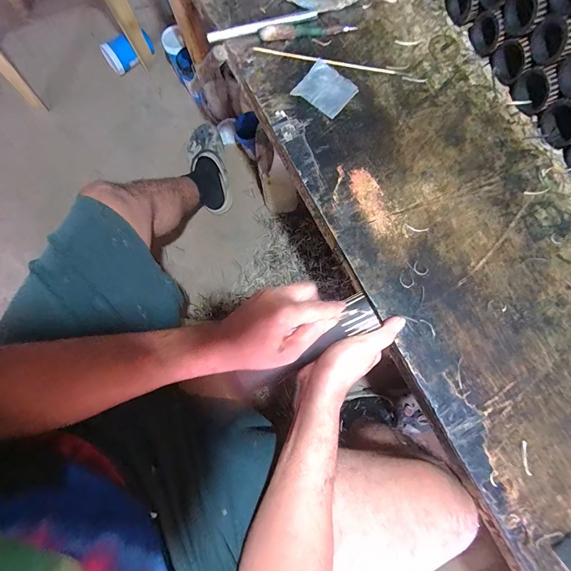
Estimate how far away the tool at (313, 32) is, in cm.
47.2
